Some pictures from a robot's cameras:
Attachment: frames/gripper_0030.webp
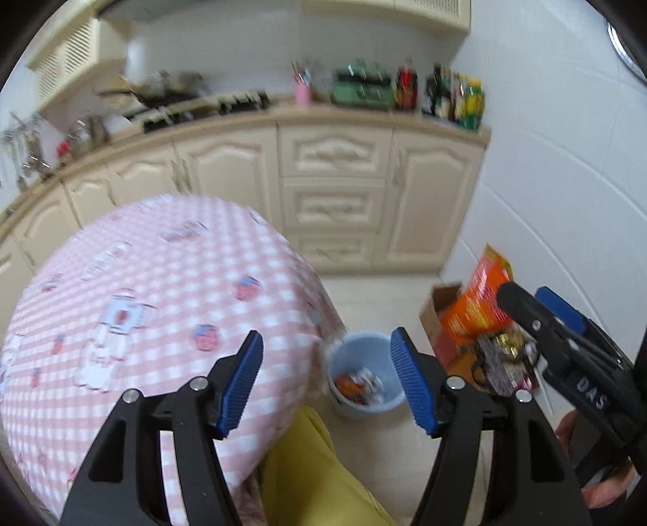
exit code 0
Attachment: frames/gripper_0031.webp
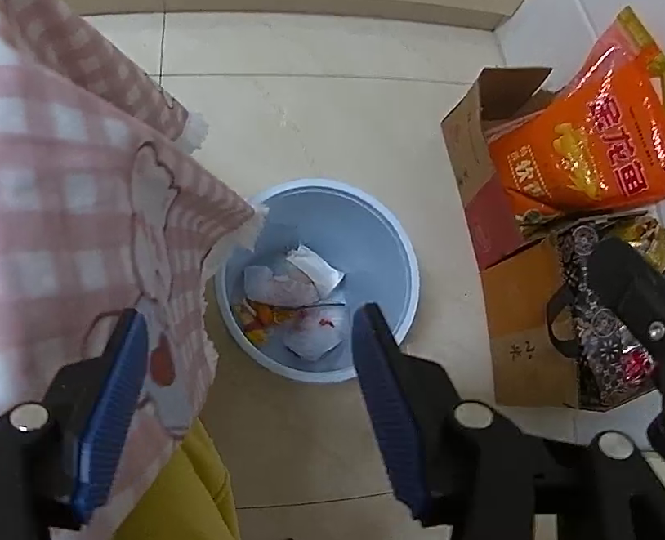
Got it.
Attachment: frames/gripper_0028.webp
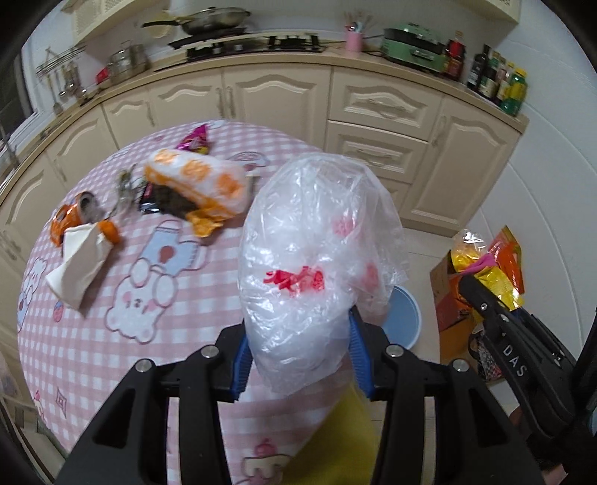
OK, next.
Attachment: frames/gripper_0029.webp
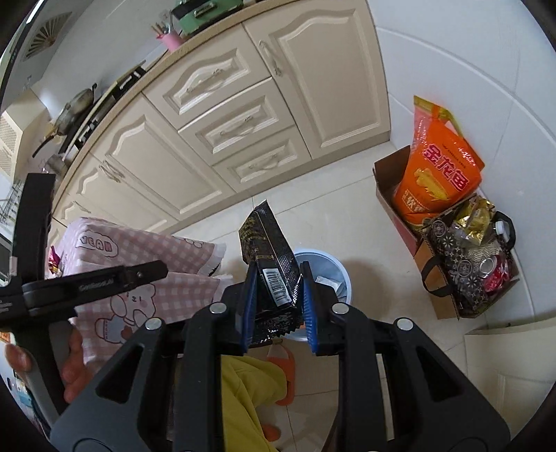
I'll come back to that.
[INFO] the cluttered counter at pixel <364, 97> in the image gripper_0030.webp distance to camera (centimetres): 75.5
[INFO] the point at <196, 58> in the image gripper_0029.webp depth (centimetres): 50.0
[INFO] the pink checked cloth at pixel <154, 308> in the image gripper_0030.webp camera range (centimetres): 21.4
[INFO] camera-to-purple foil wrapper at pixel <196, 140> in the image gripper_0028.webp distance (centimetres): 27.4
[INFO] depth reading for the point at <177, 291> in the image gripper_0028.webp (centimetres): 17.7
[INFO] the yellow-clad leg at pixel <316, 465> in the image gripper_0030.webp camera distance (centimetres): 26.3
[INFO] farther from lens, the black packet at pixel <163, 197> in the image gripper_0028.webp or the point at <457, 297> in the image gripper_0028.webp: point at <457, 297> in the image gripper_0028.webp
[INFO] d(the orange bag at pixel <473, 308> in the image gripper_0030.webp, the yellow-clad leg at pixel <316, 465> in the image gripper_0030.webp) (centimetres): 78.7
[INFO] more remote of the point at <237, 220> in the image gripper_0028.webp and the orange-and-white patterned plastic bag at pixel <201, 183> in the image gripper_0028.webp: point at <237, 220> in the image gripper_0028.webp
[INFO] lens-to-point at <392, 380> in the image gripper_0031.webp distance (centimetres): 9.7
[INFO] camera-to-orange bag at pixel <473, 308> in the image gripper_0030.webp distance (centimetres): 80.1
